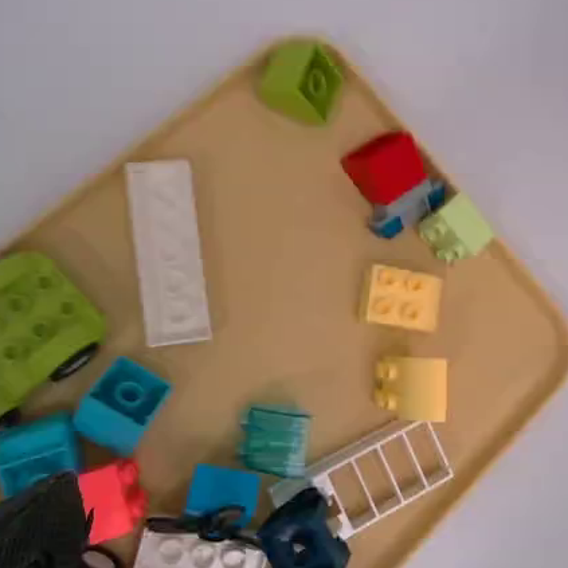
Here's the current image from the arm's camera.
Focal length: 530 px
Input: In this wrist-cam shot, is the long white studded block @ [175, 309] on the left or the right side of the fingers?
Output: Left
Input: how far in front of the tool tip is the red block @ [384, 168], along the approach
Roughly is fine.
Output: 23 cm
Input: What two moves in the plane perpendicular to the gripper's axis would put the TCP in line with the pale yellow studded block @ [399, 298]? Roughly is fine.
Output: Right 3 cm, down 5 cm
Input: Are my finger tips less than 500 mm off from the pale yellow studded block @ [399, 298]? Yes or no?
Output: Yes
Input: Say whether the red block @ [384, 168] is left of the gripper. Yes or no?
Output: No
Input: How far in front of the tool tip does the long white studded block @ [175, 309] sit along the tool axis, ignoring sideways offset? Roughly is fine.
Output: 17 cm
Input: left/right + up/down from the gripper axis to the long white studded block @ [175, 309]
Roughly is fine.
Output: Left 8 cm, down 5 cm
